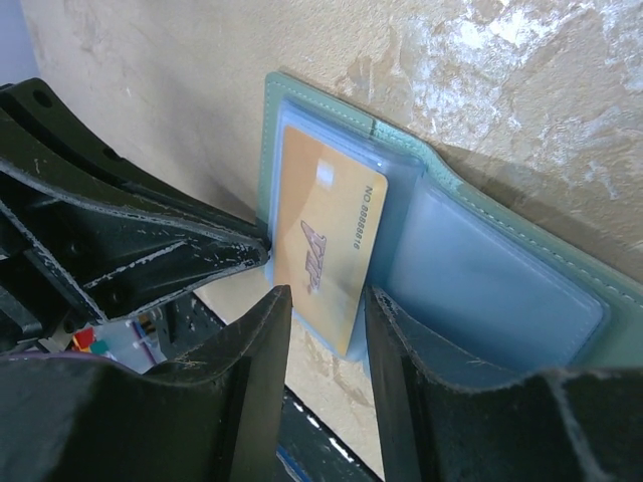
From the lens, pixel column 512, row 16 is about 0.096 metres away.
The z-distance from the camera to pixel column 16, row 341 is 0.164 metres.
Pixel column 294, row 445 lies at roughly 0.264 metres from the camera.
Along the optical axis, pixel column 167, row 133 lies beyond pixel column 580, row 242 by 0.161 metres.
The distance of pixel column 512, row 16 from pixel column 286, row 34 is about 0.089 metres.
Pixel column 374, row 228 is at a depth of 0.131 metres.
The camera sees pixel column 286, row 34 at a depth of 0.154 metres.
